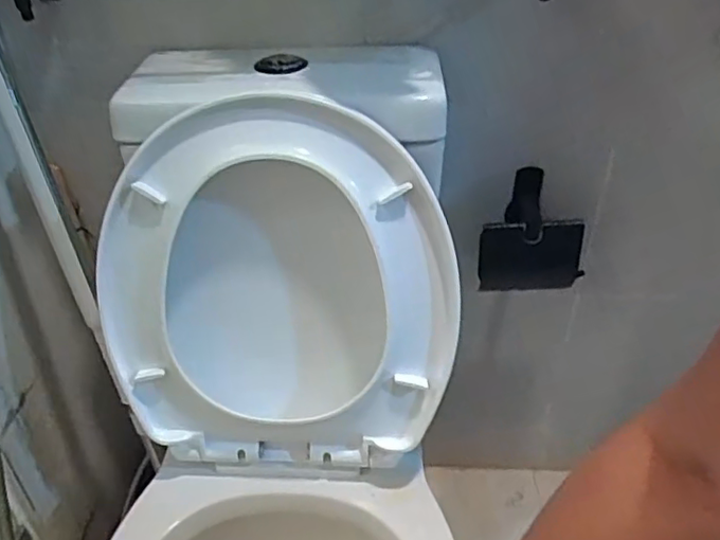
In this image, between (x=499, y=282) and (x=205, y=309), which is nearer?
(x=205, y=309)

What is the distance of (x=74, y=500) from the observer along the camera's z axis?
92.2 centimetres

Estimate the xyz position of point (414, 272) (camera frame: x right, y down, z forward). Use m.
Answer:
(0.052, 0.003, 0.621)

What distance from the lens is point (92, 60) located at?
0.752m

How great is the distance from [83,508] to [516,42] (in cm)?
86.4

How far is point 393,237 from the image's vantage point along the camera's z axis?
0.606 meters

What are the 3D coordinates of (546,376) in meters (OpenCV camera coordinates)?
(0.285, 0.163, 0.998)

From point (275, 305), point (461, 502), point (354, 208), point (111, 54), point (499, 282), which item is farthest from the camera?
point (461, 502)

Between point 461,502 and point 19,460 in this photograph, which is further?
point 461,502

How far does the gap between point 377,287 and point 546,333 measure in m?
0.391

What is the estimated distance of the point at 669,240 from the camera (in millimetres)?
867

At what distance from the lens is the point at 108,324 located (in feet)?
2.180

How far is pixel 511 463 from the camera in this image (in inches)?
45.48

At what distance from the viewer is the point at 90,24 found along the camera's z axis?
2.352 ft

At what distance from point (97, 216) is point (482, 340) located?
1.904 ft

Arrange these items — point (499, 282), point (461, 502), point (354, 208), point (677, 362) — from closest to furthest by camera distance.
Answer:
1. point (354, 208)
2. point (499, 282)
3. point (677, 362)
4. point (461, 502)

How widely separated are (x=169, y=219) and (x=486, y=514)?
2.650ft

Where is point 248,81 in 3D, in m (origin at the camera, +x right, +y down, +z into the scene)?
(-0.111, -0.187, 0.629)

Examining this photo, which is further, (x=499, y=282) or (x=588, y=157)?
(x=499, y=282)

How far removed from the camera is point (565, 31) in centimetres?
66.1

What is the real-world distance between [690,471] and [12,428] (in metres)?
0.738

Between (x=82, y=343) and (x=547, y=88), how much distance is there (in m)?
0.706

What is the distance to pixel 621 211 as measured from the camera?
84.1 cm
